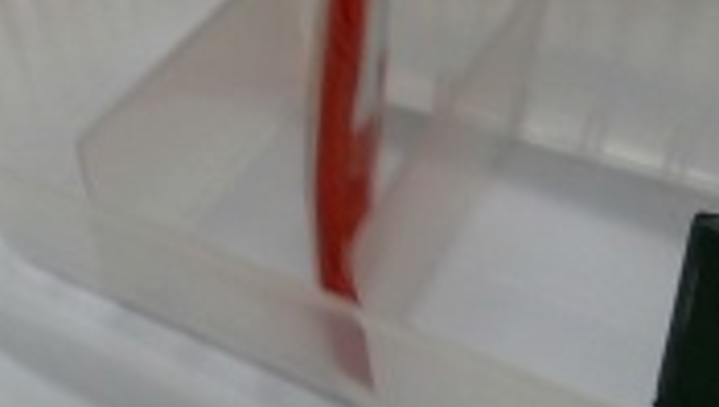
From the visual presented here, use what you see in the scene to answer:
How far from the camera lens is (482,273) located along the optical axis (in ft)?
0.89

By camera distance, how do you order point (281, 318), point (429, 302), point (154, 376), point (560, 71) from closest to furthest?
point (281, 318)
point (154, 376)
point (429, 302)
point (560, 71)

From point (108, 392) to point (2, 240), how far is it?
7.5cm

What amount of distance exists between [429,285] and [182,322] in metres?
0.07

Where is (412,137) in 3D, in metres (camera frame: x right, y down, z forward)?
(0.017, -0.022, 0.315)

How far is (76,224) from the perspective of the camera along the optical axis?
0.23m

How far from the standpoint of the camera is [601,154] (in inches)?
12.04

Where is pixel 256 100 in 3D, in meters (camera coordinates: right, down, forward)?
(-0.035, -0.034, 0.297)

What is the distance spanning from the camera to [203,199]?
284 millimetres

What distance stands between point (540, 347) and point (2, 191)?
155 mm

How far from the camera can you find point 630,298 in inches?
10.55

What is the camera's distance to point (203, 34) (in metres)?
0.26

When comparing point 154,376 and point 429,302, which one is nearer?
point 154,376

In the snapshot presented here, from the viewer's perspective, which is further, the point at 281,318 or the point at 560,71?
the point at 560,71

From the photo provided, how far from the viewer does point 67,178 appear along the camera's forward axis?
295 millimetres

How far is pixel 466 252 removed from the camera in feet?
0.91

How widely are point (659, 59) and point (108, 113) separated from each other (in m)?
0.16

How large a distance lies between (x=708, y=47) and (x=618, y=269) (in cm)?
6.7

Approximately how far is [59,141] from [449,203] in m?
0.13

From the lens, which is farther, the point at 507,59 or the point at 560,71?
the point at 560,71

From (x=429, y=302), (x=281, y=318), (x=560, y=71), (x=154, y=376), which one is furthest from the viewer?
(x=560, y=71)

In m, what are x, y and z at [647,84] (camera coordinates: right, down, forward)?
(0.084, -0.036, 0.289)

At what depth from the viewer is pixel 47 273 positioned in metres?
0.27
